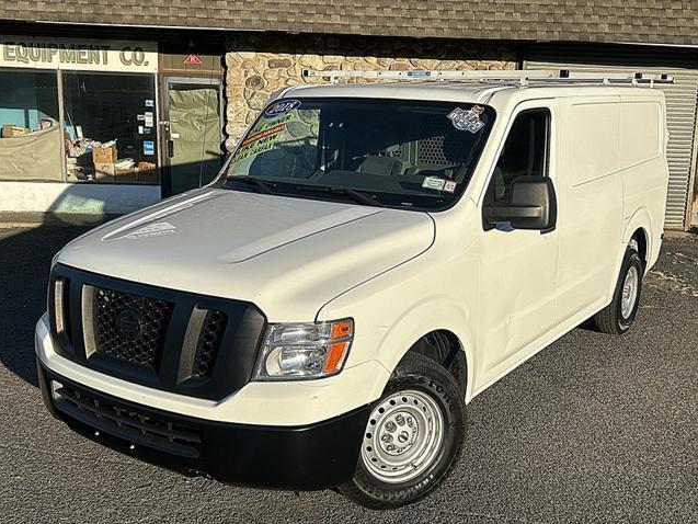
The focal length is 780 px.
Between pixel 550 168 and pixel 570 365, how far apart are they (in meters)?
1.74

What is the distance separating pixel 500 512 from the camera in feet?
12.5

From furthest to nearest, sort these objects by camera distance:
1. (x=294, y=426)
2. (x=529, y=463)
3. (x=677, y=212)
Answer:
(x=677, y=212)
(x=529, y=463)
(x=294, y=426)

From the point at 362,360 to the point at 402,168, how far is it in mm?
1507

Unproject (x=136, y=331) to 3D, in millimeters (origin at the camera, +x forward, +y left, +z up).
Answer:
(3388, 922, -302)

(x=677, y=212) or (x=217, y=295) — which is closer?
(x=217, y=295)

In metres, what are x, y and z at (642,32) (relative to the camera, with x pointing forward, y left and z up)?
(10.85, -4.07, 3.18)

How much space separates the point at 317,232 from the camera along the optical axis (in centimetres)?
375

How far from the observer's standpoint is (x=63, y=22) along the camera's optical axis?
416 inches

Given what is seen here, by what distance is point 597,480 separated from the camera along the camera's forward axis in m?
4.12

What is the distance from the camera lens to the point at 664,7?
10933 millimetres

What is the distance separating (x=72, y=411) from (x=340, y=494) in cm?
134

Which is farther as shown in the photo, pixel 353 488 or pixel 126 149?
pixel 126 149

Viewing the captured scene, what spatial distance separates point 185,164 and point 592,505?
9628mm

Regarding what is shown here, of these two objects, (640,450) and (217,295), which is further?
(640,450)

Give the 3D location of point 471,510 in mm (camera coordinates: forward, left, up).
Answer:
(3807, -598, -1209)

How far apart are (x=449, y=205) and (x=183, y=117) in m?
8.84

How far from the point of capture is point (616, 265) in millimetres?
5998

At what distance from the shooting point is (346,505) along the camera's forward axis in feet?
12.5

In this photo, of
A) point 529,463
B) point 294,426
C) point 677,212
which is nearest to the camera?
point 294,426

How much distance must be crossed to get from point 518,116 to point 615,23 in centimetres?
736

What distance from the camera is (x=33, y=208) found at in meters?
12.1

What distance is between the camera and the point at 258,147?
198 inches
